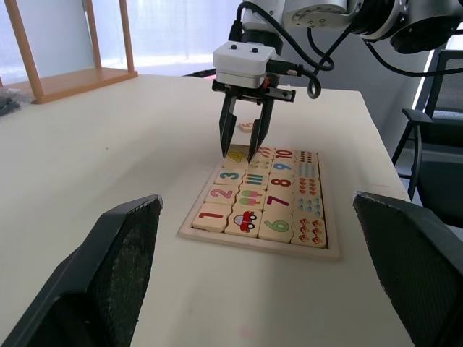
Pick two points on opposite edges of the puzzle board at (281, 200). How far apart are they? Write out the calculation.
Real span ~ 12.9 cm
Opposite edges: (202, 190), (331, 207)
Span in the image = sqrt((331 - 202)**2 + (207 - 190)**2) = 130 px
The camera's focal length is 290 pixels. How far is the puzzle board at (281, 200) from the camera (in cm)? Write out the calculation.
Distance from the camera = focal length * real span / span in the image = 290 * 12.9 / 130 = 28.8 cm
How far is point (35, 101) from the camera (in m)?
0.563
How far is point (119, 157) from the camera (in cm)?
36.0
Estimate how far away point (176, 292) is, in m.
0.190
